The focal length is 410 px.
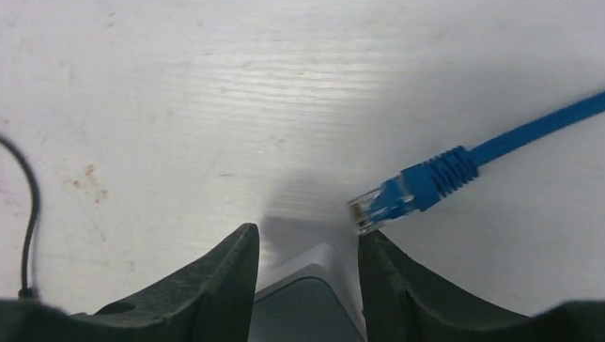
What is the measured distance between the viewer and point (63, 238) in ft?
0.58

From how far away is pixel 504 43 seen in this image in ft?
0.43

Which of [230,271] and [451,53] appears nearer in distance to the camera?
[230,271]

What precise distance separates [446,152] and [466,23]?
0.141ft

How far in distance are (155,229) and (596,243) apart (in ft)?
0.54

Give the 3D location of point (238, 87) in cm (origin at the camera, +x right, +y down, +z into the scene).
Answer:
(-2.4, -3.1, 15.3)

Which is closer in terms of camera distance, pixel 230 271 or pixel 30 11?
pixel 230 271

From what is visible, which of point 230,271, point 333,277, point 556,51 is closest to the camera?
point 230,271

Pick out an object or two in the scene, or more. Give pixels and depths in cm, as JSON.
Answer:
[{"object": "blue plug", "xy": [391, 198], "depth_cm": 13.3}]

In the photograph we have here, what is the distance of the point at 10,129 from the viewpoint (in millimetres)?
176

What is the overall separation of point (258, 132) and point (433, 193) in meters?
0.07

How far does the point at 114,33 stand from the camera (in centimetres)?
16.0

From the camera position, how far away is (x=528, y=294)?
141mm

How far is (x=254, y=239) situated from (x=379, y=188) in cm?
4.7

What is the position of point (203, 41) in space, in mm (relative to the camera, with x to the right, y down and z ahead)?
(-36, -48, 153)

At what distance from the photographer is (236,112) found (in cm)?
15.4

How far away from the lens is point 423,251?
0.481ft

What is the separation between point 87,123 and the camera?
16.8 centimetres
